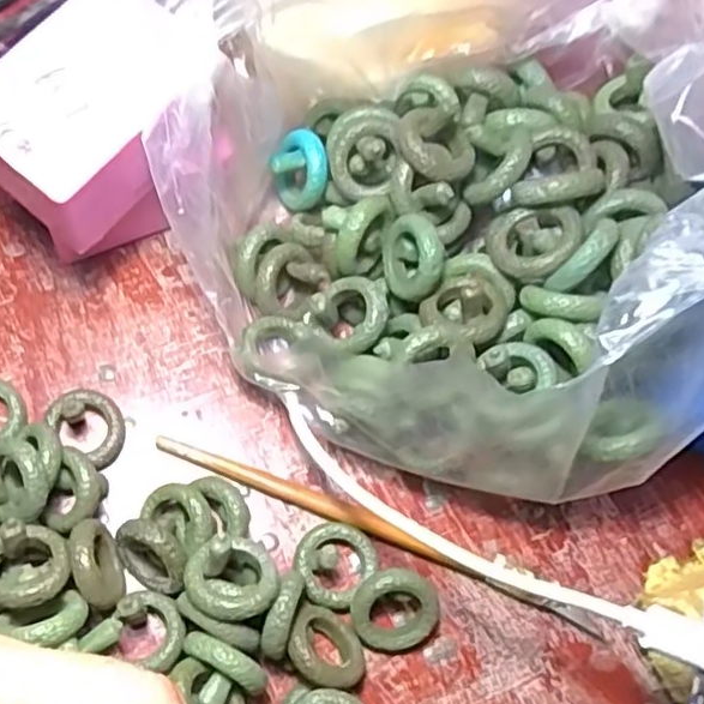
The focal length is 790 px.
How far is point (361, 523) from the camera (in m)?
0.26
